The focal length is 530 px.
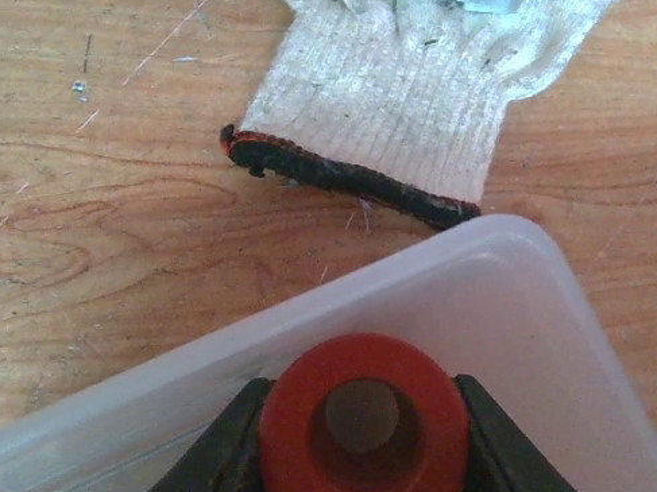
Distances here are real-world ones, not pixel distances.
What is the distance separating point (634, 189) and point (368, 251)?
85mm

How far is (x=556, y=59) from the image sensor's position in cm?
14.1

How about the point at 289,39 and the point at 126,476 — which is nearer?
the point at 126,476

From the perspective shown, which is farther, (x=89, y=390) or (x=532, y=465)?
(x=89, y=390)

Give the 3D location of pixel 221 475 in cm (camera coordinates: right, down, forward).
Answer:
(-1.3, 2.7, 6.4)

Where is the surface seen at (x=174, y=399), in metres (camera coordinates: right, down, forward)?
(-0.035, 0.035, 0.124)

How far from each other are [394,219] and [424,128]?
2.6 centimetres

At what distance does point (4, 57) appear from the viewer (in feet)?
0.45

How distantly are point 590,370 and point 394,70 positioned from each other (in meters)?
0.10

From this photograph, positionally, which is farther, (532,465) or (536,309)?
(536,309)

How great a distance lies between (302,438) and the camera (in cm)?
7.7

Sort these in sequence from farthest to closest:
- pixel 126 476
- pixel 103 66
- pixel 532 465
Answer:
pixel 103 66 > pixel 126 476 > pixel 532 465

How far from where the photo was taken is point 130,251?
13.0 centimetres

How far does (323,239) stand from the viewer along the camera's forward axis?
13.7 cm

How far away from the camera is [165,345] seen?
0.415ft

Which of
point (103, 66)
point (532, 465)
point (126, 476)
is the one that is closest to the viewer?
point (532, 465)

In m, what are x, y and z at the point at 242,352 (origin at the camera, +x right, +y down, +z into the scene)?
(-0.020, 0.025, 0.128)

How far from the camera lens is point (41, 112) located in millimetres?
135

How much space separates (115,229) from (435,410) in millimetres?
91

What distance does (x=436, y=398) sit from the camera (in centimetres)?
7.8

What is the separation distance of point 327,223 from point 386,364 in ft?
0.20

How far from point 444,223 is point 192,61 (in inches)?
3.19

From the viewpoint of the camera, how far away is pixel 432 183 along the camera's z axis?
132 mm
